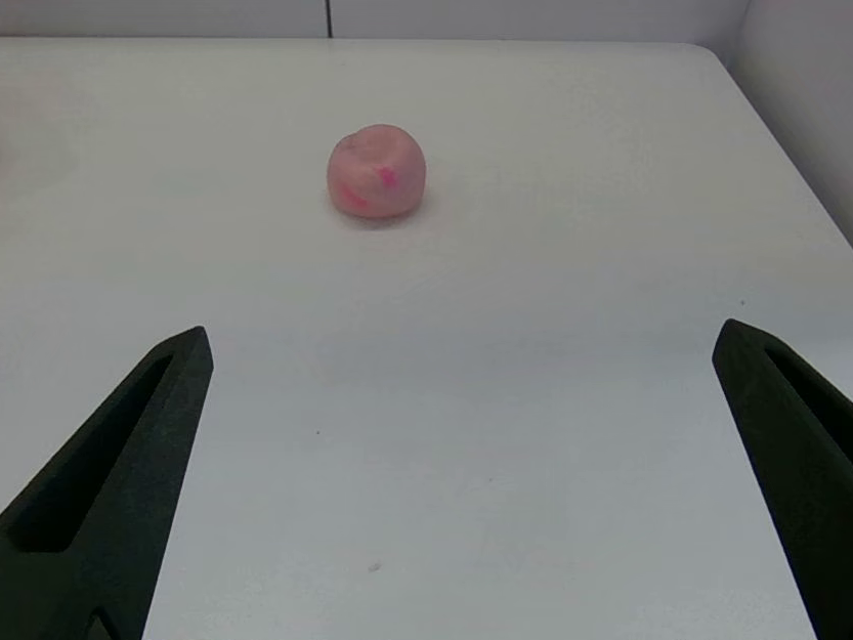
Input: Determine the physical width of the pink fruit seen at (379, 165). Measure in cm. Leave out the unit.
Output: 5.9
